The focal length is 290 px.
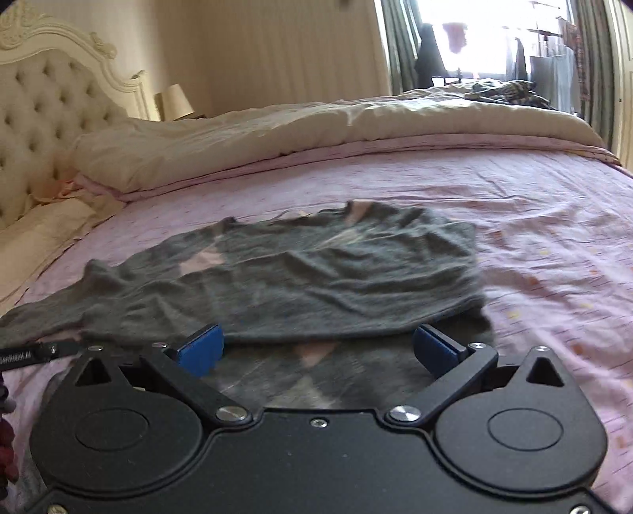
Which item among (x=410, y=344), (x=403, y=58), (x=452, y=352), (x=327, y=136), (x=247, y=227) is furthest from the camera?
(x=403, y=58)

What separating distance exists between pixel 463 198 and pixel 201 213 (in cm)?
44.0

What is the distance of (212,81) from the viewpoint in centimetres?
207.4

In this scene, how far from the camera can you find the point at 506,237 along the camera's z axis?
0.925 feet

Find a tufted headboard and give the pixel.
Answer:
[52,106]

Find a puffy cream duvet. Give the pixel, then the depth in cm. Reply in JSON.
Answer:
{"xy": [316, 126], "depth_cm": 63.6}

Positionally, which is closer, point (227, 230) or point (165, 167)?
point (227, 230)

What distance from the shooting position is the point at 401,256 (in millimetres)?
266

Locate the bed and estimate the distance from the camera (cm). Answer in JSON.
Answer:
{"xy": [554, 206], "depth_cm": 31.6}

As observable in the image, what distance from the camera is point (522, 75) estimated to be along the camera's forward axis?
1.286 meters

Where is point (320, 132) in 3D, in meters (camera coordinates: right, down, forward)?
(0.000, -0.295, 0.639)

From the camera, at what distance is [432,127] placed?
0.607 meters

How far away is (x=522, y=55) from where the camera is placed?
48.66 inches

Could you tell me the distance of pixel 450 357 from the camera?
0.094m

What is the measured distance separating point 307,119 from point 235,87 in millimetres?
1910

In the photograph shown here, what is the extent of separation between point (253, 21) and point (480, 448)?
255.4 centimetres

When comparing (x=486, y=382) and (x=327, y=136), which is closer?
(x=486, y=382)

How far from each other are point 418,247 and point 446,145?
18.37 inches

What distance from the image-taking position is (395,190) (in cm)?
42.4

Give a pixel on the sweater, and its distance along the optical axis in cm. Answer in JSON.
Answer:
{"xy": [316, 276], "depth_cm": 26.5}

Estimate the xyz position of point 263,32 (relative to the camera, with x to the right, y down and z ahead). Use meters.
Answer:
(-0.433, -1.733, 1.722)
